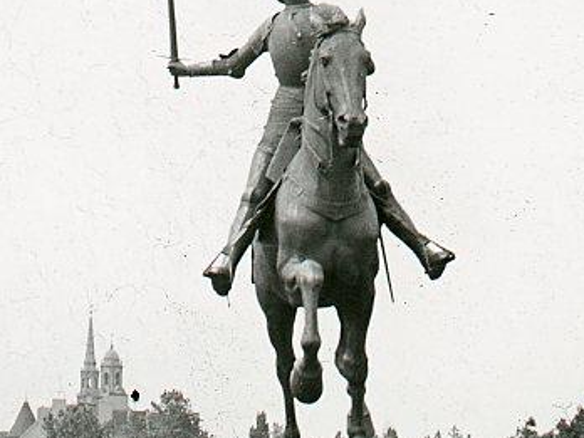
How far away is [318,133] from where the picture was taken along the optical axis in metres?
11.0

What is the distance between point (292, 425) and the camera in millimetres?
11925

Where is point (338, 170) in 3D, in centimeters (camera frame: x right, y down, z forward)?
(30, -31, 1097)

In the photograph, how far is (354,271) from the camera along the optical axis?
1138cm

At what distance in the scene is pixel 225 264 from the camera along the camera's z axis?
11.6 metres

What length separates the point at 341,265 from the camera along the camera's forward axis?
11.3 metres

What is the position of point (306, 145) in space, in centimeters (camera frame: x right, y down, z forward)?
(9, -48, 1115)

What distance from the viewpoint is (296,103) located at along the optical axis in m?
12.0

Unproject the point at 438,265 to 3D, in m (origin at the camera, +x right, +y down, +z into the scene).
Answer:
(1.01, 0.33, 11.71)

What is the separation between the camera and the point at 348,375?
1183 cm

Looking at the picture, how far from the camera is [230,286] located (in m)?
11.7

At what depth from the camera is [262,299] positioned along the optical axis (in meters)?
12.3
